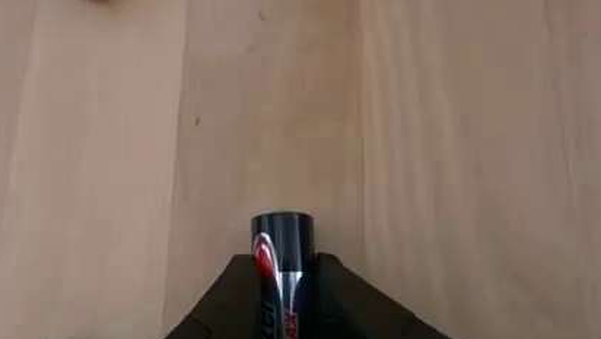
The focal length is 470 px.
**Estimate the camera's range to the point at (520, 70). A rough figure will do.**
10 centimeters

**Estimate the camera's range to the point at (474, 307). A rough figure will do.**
9 centimeters

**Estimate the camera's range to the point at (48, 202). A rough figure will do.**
10 centimeters

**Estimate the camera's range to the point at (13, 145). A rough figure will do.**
10 centimeters

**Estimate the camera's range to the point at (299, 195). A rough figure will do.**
10 centimeters

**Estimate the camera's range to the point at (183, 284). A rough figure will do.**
9 centimeters

